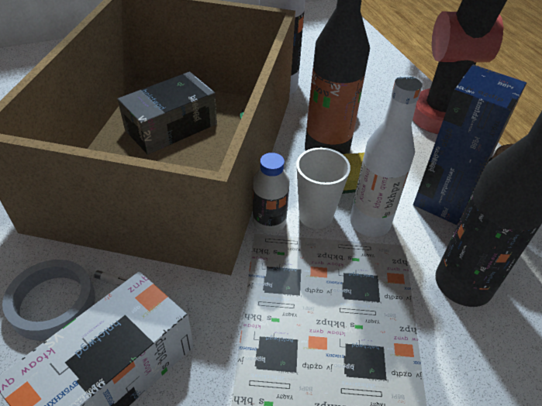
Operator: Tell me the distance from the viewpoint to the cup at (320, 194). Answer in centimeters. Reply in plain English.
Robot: The camera is separated from the cup at (320, 194) by 63.0 centimeters.
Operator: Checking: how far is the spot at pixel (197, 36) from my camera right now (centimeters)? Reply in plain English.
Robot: The spot at pixel (197, 36) has a depth from the camera of 83.6 centimeters.
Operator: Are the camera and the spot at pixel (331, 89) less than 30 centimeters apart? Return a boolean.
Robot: False
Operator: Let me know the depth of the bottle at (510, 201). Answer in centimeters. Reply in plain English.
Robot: Looking through the camera, the bottle at (510, 201) is about 48.1 centimeters away.
